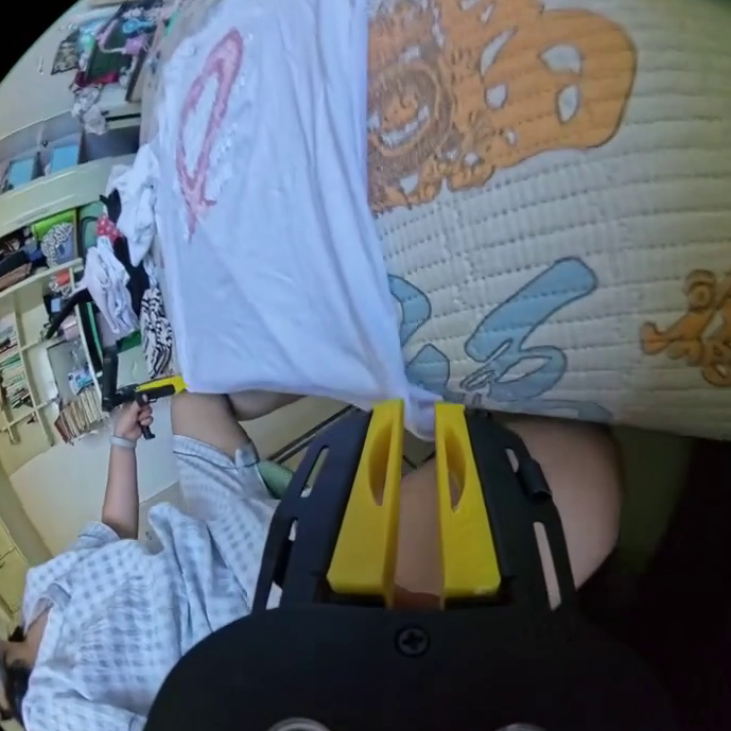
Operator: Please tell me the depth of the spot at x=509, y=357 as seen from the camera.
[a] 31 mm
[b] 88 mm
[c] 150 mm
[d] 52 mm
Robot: [c]
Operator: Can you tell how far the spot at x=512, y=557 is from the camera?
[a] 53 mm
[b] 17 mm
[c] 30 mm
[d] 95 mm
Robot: [a]
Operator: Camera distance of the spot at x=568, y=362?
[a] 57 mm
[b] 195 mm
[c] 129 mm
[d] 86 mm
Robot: [c]
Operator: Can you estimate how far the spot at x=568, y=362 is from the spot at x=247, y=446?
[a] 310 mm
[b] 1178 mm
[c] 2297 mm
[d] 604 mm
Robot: [d]
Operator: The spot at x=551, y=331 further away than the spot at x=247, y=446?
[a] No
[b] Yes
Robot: [a]
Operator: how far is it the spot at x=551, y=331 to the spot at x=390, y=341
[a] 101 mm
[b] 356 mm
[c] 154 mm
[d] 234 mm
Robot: [a]
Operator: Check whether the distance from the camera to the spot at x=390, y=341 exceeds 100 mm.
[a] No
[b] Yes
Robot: [b]
